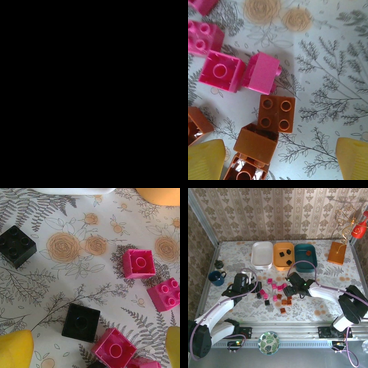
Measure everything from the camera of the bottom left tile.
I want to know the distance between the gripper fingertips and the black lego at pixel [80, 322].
7.9 cm
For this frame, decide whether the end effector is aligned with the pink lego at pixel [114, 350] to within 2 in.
No
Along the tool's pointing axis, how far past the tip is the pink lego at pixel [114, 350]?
5.3 cm
